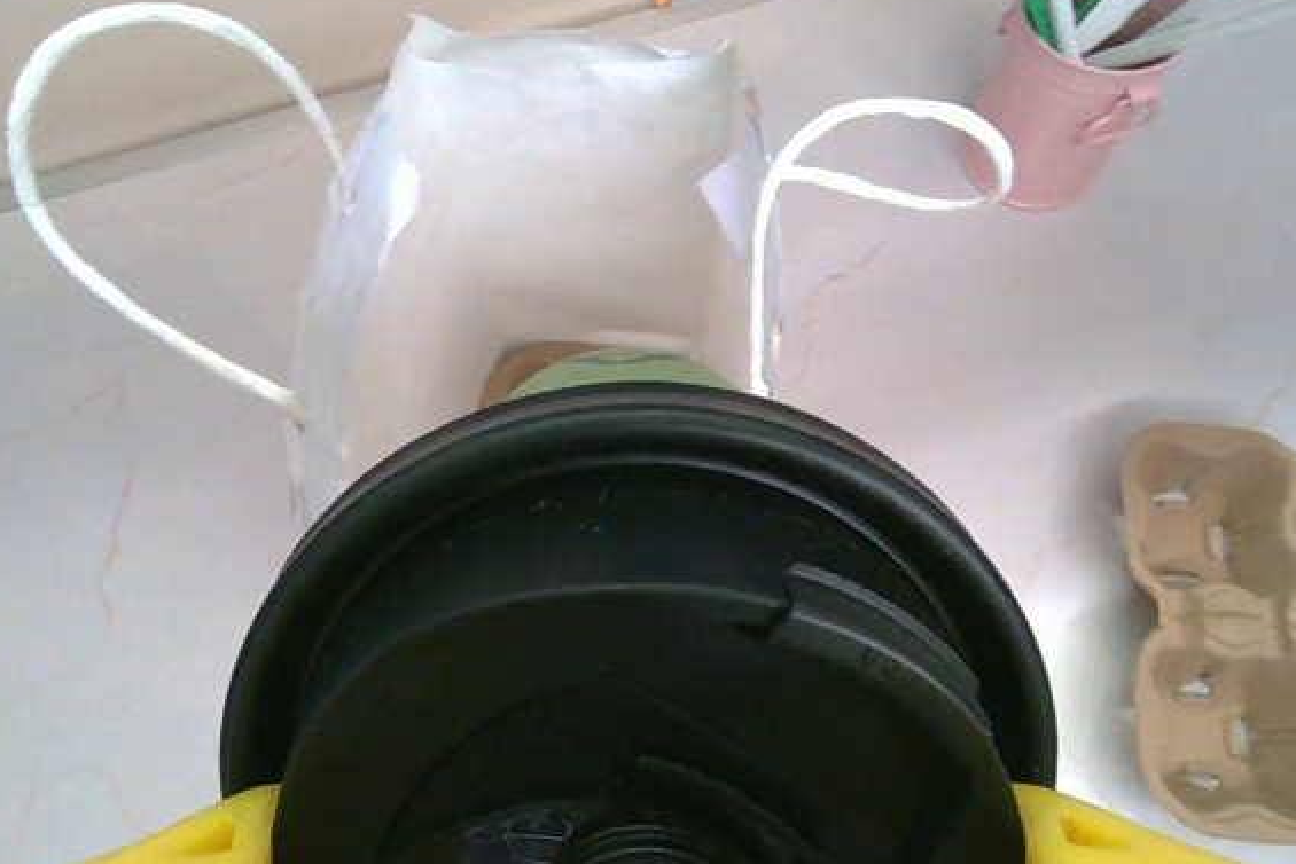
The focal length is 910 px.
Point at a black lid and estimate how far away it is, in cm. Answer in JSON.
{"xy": [643, 700], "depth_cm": 7.4}
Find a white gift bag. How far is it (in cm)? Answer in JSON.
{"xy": [551, 193], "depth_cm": 38.3}
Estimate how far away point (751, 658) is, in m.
0.073
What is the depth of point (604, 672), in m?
0.073
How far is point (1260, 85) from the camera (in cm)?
61.2
